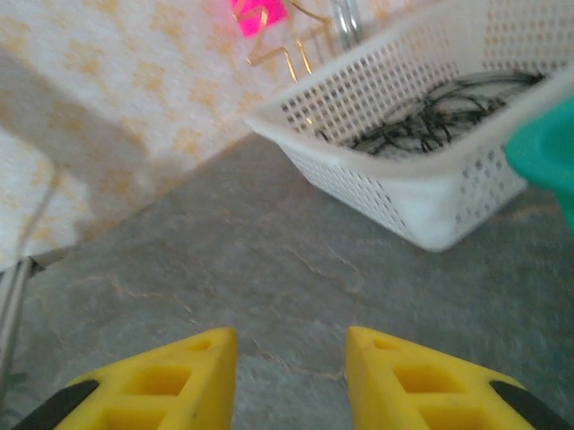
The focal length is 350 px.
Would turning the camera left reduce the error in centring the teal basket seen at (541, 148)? no
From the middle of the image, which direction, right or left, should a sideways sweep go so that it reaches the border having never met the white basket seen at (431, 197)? left
